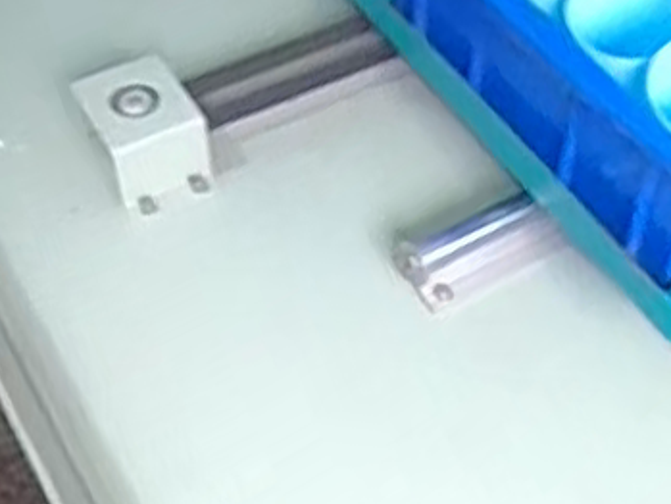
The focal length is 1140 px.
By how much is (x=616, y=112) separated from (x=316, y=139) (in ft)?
0.794

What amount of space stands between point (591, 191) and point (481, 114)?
109 mm

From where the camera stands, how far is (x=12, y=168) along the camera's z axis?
0.748 meters

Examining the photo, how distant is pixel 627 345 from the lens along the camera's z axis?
666 mm

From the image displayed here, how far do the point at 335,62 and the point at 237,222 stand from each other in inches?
5.19

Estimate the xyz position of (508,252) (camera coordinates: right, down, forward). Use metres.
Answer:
(0.102, 0.001, 0.669)

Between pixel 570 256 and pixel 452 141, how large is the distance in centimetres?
11.2

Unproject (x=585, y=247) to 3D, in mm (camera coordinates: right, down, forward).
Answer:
(147, -3, 665)

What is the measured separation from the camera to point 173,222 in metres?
0.713

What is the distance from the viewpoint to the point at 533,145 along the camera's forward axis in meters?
0.643

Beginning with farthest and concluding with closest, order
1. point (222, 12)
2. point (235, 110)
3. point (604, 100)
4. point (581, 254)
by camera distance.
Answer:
point (222, 12), point (235, 110), point (581, 254), point (604, 100)

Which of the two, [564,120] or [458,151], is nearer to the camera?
[564,120]

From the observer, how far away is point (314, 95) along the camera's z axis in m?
0.758

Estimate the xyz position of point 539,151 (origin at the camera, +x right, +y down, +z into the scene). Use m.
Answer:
(0.114, -0.057, 0.636)

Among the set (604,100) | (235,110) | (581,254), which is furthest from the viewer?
(235,110)

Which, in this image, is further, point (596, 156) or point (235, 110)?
point (235, 110)

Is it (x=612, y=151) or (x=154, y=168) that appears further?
(x=154, y=168)

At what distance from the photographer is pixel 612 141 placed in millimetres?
572

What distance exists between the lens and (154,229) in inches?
28.10

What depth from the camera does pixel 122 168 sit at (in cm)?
68.7

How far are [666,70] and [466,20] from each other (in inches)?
5.69

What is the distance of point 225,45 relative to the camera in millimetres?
926

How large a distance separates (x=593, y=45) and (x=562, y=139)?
59 mm
